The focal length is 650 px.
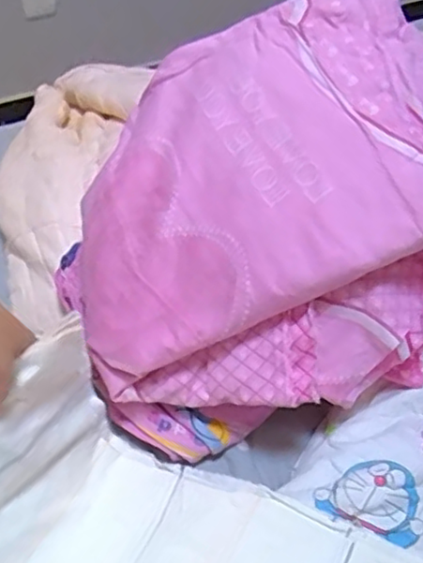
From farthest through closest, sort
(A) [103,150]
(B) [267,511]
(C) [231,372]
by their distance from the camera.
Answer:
(A) [103,150] > (C) [231,372] > (B) [267,511]

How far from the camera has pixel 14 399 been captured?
58.5 centimetres

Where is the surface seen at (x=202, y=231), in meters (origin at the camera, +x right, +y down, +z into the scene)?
(-0.009, -0.050, 0.691)

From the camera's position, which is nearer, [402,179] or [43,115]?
[402,179]

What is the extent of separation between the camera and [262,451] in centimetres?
75.1

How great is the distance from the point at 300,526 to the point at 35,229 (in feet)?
1.79

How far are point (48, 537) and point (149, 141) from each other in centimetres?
42.9

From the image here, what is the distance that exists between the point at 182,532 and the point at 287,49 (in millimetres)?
510

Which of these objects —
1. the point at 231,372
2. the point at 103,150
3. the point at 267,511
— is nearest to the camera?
the point at 267,511

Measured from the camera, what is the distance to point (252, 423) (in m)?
0.76

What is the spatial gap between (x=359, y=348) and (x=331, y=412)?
0.10 m

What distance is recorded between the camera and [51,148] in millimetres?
1053

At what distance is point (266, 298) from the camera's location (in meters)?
0.65

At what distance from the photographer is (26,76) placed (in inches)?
99.40

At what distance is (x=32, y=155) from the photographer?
3.406ft

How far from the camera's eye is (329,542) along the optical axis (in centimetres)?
59.1

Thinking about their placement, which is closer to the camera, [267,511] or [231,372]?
[267,511]

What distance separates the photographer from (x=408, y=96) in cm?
69.3

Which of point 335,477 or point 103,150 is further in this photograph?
point 103,150

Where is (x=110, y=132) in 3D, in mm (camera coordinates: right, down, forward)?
(-169, -248, 1154)

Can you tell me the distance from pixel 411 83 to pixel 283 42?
14.1 centimetres

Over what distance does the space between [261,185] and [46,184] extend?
1.360 feet

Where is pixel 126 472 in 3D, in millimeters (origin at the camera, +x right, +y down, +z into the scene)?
(-95, 212, 713)
